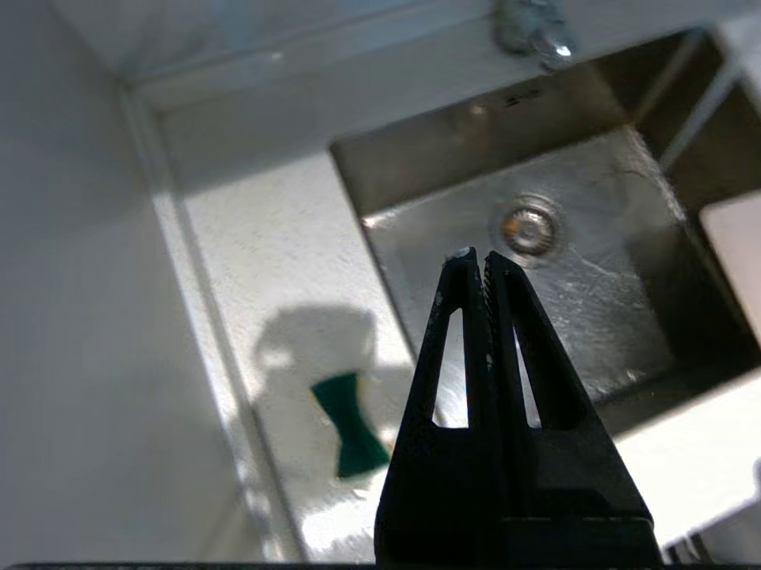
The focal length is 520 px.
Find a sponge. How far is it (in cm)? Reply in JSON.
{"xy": [364, 456], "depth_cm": 47.0}
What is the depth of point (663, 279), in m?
0.741
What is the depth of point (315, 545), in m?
0.448
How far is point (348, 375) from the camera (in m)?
0.494
